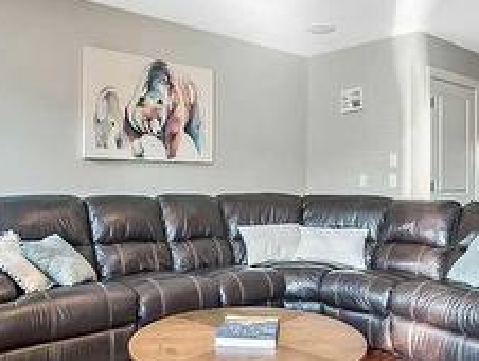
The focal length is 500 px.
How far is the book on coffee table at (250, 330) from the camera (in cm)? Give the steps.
Edges: (215, 331), (278, 333)
Physical size ≈ 24.3 cm
Apparent size = √((278 - 215)² + (333 - 331)²) = 63 px
Distance = focal length × physical size / apparent size = 500 × 24.3 / 63 = 192.9 cm
